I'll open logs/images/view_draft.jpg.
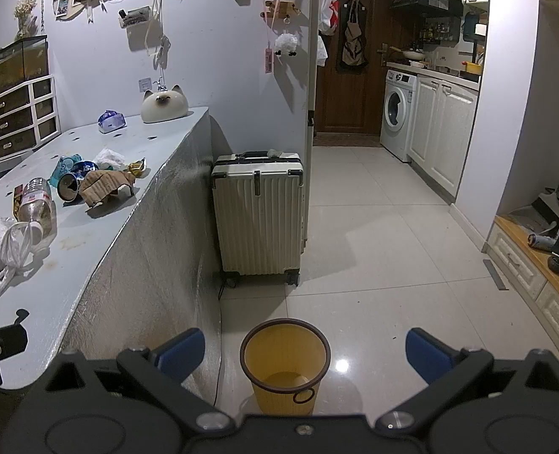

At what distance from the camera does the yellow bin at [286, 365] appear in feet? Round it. 3
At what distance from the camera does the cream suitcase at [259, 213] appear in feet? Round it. 4
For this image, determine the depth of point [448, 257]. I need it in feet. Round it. 5
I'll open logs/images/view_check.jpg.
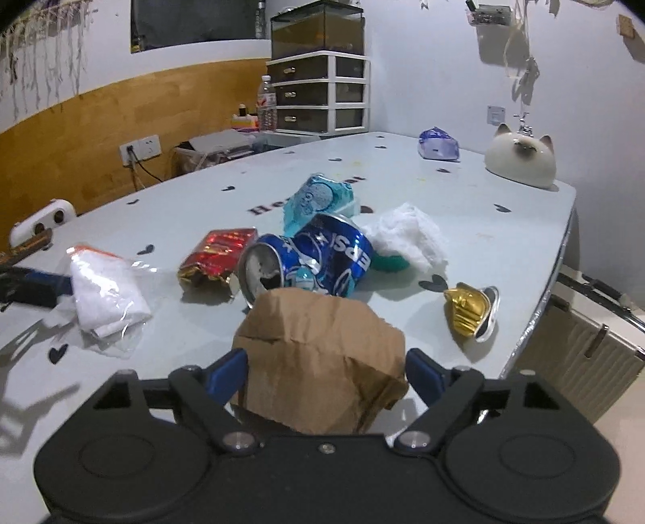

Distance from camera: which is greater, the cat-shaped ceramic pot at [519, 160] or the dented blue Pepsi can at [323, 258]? cat-shaped ceramic pot
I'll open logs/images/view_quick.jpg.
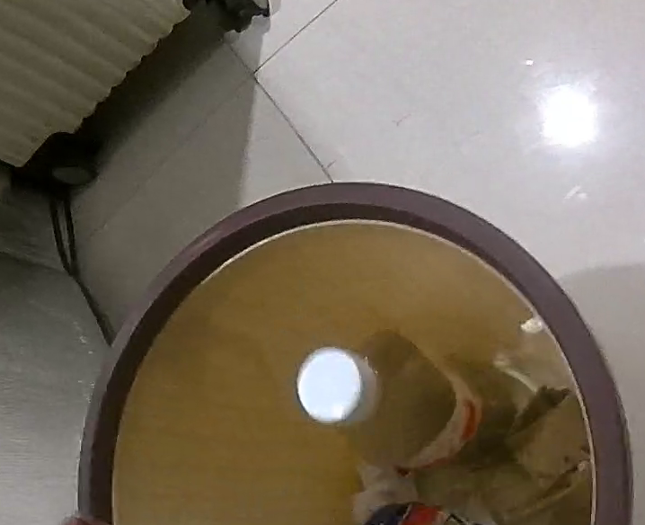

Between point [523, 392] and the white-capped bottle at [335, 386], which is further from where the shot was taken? point [523, 392]
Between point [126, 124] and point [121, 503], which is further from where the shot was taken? point [126, 124]
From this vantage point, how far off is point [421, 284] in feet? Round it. 1
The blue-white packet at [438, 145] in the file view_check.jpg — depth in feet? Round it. 2
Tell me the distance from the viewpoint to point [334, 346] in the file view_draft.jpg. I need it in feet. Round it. 4
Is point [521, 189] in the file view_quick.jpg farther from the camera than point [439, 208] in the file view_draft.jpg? Nope.
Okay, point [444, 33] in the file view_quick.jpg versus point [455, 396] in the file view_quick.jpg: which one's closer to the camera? point [455, 396] in the file view_quick.jpg
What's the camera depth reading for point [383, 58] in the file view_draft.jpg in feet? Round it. 9
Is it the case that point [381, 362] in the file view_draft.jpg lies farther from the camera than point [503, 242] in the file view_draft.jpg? Nope.
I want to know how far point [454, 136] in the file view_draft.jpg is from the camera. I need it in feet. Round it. 6
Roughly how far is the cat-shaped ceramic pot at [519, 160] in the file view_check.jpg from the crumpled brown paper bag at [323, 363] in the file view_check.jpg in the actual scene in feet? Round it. 2
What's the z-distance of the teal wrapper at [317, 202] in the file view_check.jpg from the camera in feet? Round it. 1
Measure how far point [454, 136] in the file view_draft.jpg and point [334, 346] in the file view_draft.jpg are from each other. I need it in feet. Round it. 5
